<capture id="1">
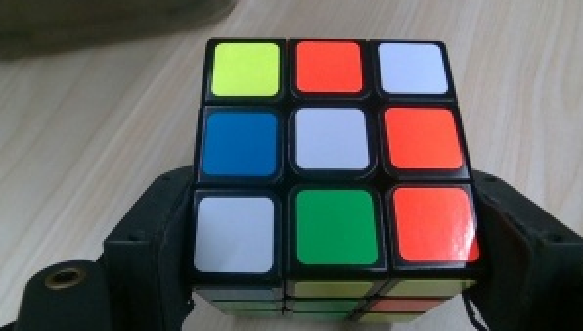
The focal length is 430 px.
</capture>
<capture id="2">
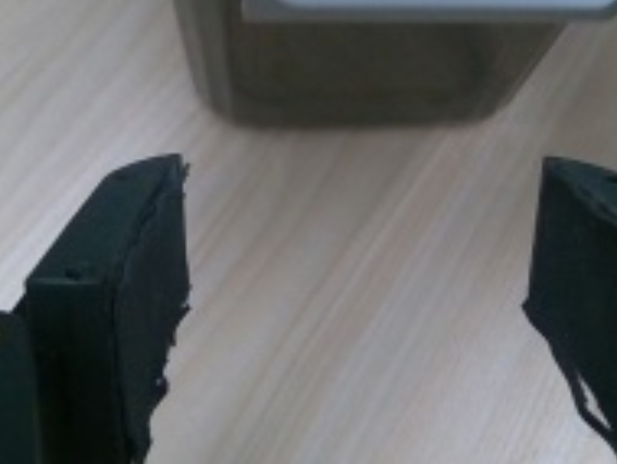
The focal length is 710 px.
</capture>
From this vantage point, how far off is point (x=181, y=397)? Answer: Roughly 22.2 centimetres
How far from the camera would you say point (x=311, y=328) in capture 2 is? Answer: Roughly 23.5 centimetres
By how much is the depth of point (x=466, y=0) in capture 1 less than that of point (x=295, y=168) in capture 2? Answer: 6.1 centimetres
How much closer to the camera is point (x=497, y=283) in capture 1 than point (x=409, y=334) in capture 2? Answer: 16.0 centimetres
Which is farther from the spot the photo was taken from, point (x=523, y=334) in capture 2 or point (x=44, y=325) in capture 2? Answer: Point (x=523, y=334) in capture 2
